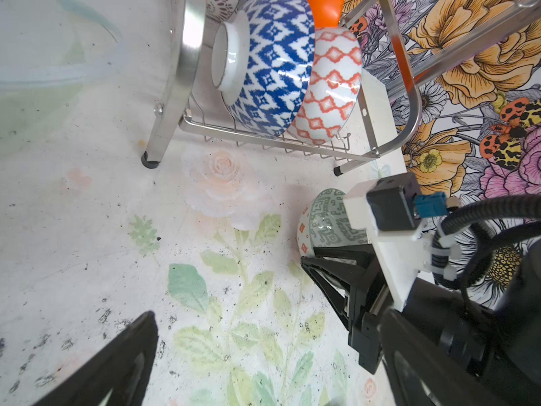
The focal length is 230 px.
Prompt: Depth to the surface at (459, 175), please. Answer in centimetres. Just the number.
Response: 61.1

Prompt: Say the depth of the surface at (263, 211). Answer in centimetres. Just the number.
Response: 29.6

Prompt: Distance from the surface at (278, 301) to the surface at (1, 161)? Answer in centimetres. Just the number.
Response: 27.2

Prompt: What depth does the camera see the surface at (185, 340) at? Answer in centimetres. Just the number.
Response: 21.0

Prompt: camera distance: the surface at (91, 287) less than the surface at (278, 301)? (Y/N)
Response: Y

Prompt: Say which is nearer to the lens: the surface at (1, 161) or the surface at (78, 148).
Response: surface at (1, 161)

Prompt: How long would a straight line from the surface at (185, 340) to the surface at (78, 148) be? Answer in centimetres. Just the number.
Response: 18.1

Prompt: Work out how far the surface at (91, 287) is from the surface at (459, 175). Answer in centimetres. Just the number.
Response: 78.7

